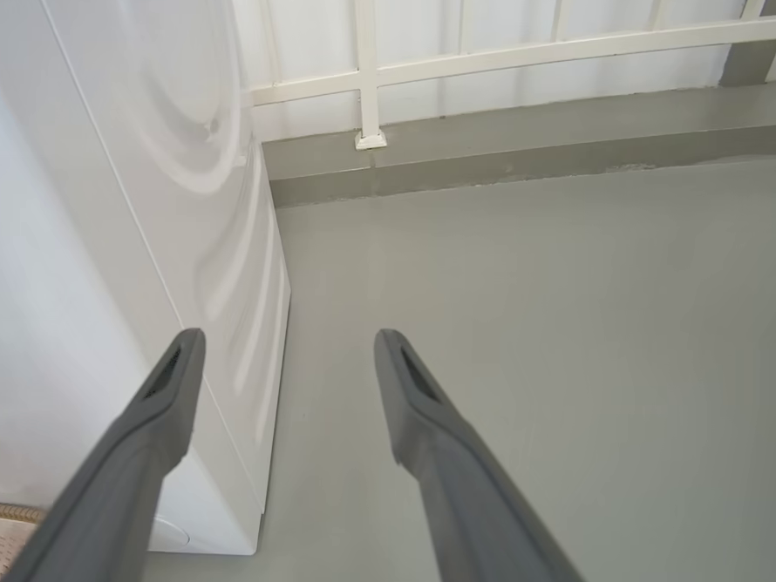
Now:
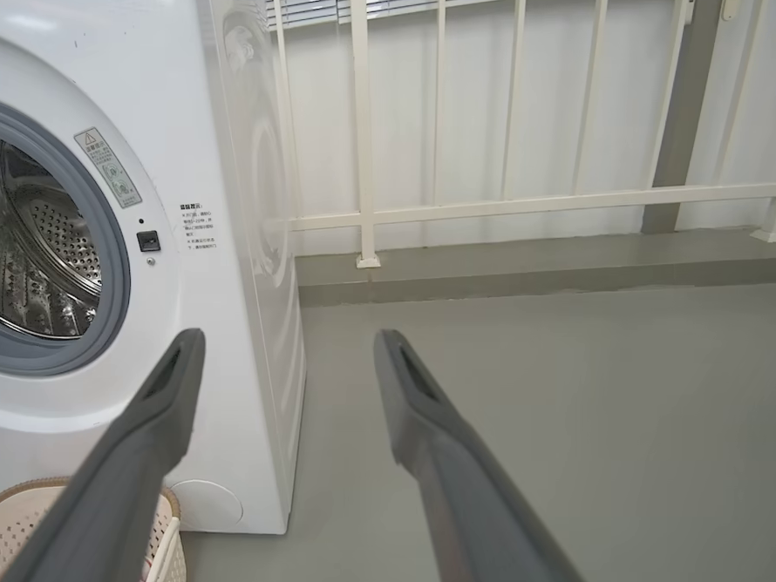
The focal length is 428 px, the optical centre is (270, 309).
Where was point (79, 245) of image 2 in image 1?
out of view
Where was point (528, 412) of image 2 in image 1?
[592, 346]
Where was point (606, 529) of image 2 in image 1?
[715, 532]
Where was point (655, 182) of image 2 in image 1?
[764, 8]
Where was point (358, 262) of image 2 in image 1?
[358, 142]
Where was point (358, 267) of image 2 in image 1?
[358, 149]
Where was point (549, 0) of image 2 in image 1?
out of view
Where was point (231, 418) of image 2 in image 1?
hidden
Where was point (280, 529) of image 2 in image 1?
[246, 547]
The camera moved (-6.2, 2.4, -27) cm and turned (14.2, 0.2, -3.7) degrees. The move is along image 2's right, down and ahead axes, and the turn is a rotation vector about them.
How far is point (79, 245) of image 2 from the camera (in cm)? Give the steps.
Match in image 1: out of view, so can't triangulate
Depth by eye ≈ 91.5 cm
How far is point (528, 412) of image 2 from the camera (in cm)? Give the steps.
Match in image 1: (592, 346)
Lens distortion: too large to triangulate
Depth by eye ≈ 84.0 cm
